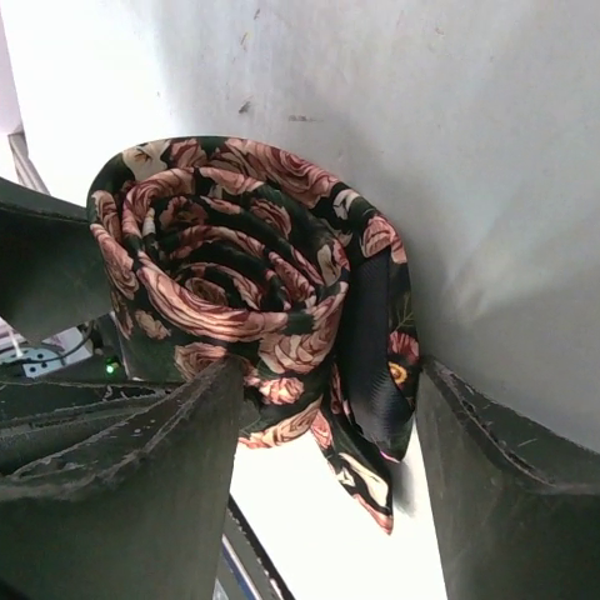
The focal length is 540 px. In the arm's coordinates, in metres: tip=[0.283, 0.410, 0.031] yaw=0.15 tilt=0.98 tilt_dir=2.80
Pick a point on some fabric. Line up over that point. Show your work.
Fabric: pixel (244, 243)
Where the gripper would land: (325, 365)
Error right in the picture ≈ -0.043 m
Error up in the picture ≈ 0.024 m
Picture right, in the arm's axes = (cos(yaw), sin(yaw)) = (cos(0.15), sin(0.15)) = (0.989, 0.149)
Picture up, in the arm's axes = (-sin(yaw), cos(yaw)) = (-0.149, 0.989)
Move = error right · picture right + error up · picture up = -0.043 · (0.989, 0.149) + 0.024 · (-0.149, 0.989) = (-0.046, 0.017) m
New position = tip + move = (0.283, 0.410) + (-0.046, 0.017) = (0.237, 0.427) m
Distance to move = √((-0.046)² + 0.017²) = 0.049 m
Lined up before the move (within 0.02 m)? 0.049 ≥ 0.02, so no
